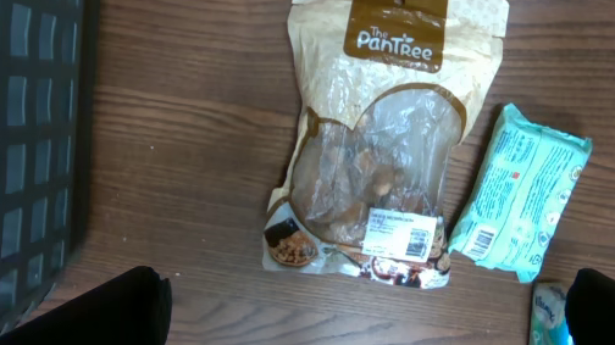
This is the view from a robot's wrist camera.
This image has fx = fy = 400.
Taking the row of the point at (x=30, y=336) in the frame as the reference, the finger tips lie above it.
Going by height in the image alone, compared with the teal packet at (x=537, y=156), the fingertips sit lower.
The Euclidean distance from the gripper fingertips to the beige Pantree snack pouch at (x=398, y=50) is 8.4 in.
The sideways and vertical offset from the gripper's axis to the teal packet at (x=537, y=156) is 5.3 in to the right and 2.4 in down.
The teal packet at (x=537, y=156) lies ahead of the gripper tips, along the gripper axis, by 7.5 in.
